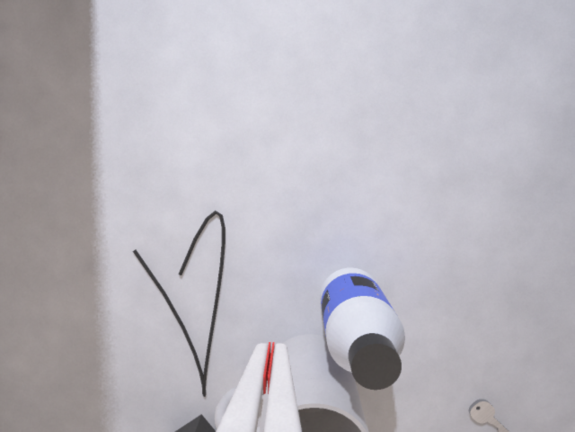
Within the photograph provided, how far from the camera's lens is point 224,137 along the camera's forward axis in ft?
1.01

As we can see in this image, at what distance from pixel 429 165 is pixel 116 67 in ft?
0.88

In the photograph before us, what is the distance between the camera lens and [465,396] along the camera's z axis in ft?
1.12

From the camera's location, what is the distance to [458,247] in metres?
0.32

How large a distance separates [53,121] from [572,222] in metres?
0.44

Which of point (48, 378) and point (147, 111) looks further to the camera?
point (48, 378)

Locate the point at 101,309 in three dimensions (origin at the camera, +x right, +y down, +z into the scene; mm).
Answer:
(-169, 84, 335)

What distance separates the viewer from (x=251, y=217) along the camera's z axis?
31.8 centimetres

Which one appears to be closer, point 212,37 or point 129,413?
point 212,37

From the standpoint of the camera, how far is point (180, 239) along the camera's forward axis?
32.3 cm

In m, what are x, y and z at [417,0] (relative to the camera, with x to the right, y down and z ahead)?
(0.101, -0.167, 0.286)

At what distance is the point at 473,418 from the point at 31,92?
48.3cm

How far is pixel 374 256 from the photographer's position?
321 millimetres

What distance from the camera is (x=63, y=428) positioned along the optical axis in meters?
0.36

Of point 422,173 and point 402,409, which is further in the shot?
point 402,409

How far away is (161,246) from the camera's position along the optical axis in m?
0.32

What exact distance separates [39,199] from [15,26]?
13.9cm
